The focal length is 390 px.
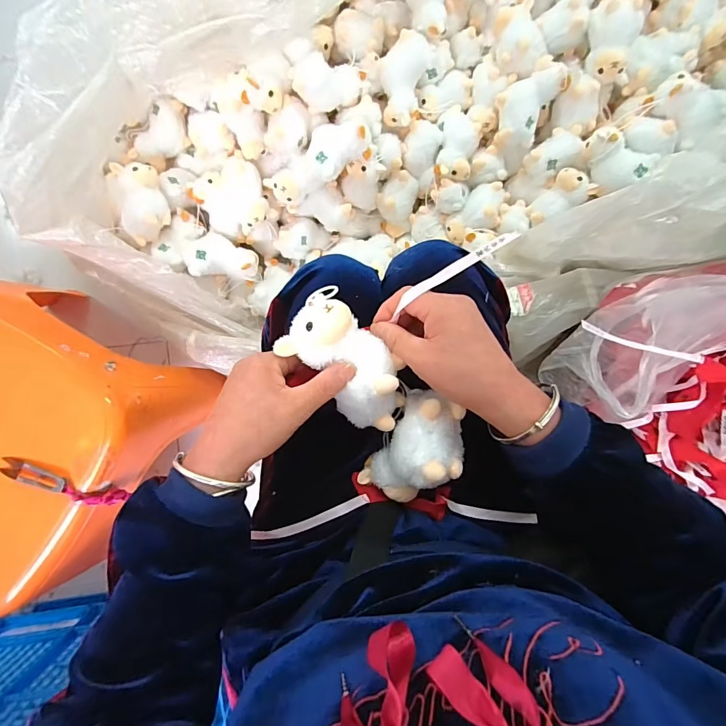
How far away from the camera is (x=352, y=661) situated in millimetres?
253

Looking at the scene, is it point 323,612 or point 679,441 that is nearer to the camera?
point 323,612

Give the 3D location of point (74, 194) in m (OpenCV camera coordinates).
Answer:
(-0.392, -0.229, 0.534)

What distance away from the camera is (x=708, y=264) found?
56.3 cm

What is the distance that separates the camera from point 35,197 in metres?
0.48

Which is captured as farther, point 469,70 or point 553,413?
point 469,70

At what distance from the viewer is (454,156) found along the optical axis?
2.195ft

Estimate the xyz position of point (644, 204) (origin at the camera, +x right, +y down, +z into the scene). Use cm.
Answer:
(34.7, -19.6, 48.5)

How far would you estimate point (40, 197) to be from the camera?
1.600ft

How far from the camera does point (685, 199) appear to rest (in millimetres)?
475

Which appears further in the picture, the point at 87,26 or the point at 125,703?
the point at 87,26

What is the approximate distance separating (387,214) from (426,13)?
309mm

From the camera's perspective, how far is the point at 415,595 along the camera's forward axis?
1.043ft

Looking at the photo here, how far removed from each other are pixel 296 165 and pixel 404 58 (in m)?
0.24

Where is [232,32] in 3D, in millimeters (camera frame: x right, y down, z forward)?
(-183, -464, 552)

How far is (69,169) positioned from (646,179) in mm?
723

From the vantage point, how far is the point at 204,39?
0.54 meters

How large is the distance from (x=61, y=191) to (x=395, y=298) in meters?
0.48

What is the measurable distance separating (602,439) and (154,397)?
536 millimetres

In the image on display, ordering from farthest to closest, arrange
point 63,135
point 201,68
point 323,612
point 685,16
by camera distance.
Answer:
point 685,16, point 201,68, point 63,135, point 323,612

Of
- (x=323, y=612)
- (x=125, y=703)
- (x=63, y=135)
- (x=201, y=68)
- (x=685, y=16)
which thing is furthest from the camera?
(x=685, y=16)

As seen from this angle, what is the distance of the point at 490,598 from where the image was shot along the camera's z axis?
0.29 meters

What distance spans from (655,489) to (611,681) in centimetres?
14.9
